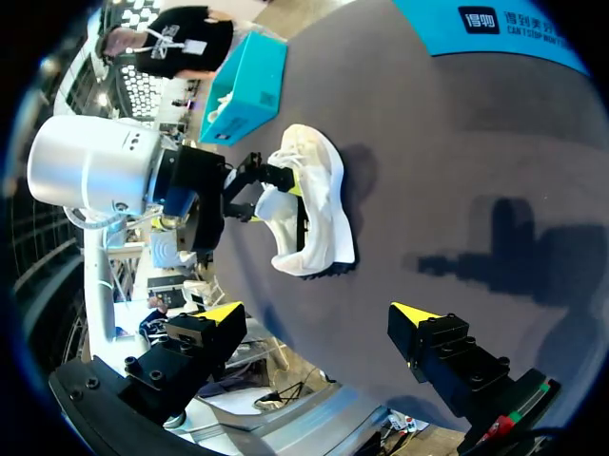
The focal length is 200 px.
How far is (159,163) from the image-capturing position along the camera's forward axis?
0.14m

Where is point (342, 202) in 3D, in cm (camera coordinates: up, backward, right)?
(5.3, -34.1, 4.2)

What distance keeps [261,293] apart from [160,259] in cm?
304.1

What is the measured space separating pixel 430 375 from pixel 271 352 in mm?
2690

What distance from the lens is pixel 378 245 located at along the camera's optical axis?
0.30m

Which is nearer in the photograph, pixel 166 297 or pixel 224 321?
pixel 224 321

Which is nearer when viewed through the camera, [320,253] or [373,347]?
[320,253]

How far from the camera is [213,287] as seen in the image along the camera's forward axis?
387.2cm

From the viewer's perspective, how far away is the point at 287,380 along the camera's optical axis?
2.02 metres

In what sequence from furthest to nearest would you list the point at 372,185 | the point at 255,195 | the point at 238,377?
the point at 238,377
the point at 255,195
the point at 372,185

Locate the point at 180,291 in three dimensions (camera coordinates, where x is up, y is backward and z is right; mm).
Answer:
(-1516, -4211, -3615)

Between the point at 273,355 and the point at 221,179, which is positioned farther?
the point at 273,355

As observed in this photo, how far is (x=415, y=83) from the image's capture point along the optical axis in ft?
0.71

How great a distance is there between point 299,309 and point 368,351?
0.639 feet

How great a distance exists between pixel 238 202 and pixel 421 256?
0.60 metres

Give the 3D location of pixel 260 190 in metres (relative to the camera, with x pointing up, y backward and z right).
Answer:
(0.122, -0.541, -0.162)

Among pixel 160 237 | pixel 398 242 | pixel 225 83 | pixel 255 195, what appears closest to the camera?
pixel 398 242

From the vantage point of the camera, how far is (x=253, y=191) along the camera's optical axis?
0.57 meters

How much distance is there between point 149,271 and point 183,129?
18.065ft

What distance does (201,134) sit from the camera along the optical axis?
0.62 meters

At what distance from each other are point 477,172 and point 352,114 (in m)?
0.23

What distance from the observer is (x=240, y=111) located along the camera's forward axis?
0.43m

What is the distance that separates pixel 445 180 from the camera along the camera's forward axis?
0.705 feet
